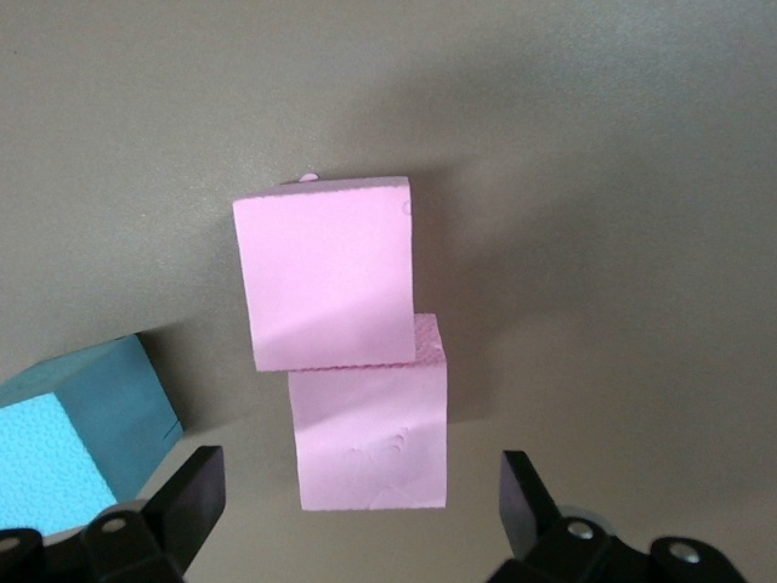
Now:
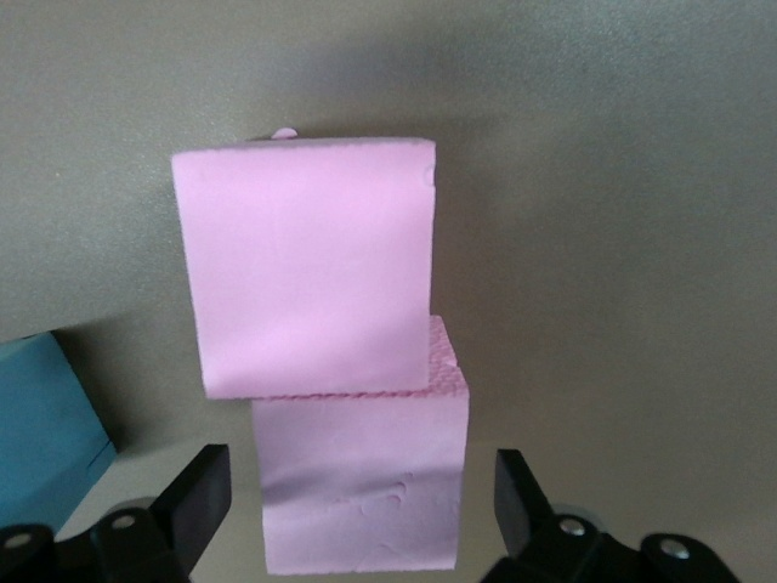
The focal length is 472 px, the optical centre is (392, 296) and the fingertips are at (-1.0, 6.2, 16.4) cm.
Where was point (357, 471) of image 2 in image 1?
[366, 426]
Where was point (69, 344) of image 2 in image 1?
[149, 343]
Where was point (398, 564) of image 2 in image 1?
[401, 503]
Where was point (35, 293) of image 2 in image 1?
[125, 304]
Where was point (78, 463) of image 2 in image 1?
[155, 437]
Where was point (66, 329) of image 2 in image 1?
[146, 332]
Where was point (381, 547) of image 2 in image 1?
[387, 488]
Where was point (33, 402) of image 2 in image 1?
[121, 389]
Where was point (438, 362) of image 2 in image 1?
[427, 345]
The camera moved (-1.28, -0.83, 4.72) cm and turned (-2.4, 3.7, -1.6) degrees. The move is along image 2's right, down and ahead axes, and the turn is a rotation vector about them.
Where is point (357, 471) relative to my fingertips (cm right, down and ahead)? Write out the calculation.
In image 1: (366, 426)
Lens distortion: small
Without the rotation = (366, 426) rotated by (2.4, -3.7, 1.6) degrees = (332, 404)
Parallax in y = 404 - 471 = -67 px
Pixels from centre = 404 - 296 = 108 px
Depth = (focal length * move down - pixels from centre * move ahead) / parallax = (472 * (-0.83) - 108 * 4.72) / (-67) = (-391.76 - 509.76) / (-67) = -901.52 / (-67) = 13.5 cm
Right of the camera = (x - centre x) * depth / focal length = (357 - 392) * 13.5 / 472 = -1.0 cm
Down from the camera = (y - centre y) * depth / focal length = (471 - 296) * 13.5 / 472 = 5.0 cm
Offset = (right, down, depth) - fingertips = (-1.0, 5.0, 13.5) - (-1.0, 6.2, 16.4) = (0.0, -1.2, -2.9) cm
If I closed now, would that point be between the fingertips? maybe
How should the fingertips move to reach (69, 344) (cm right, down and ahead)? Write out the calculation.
In image 1: (149, 343)
Lens distortion: small
Without the rotation = (149, 343) rotated by (2.4, -3.7, 1.6) degrees = (109, 317)
Parallax in x = 109 - 69 = 40 px
Pixels from centre = 109 - 392 = -283 px
Depth = (focal length * move right - pixels from centre * move ahead) / parallax = (472 * (-1.28) - (-283) * 4.72) / 40 = (-604.16 - (-1335.76)) / 40 = 731.6 / 40 = 18.3 cm
Right of the camera = (x - centre x) * depth / focal length = (69 - 392) * 18.3 / 472 = -12.5 cm
Down from the camera = (y - centre y) * depth / focal length = (344 - 296) * 18.3 / 472 = 1.9 cm
Offset = (right, down, depth) - fingertips = (-12.5, 1.9, 18.3) - (-1.0, 6.2, 16.4) = (-11.5, -4.3, 1.9) cm
If I closed now, would that point be between the fingertips? no
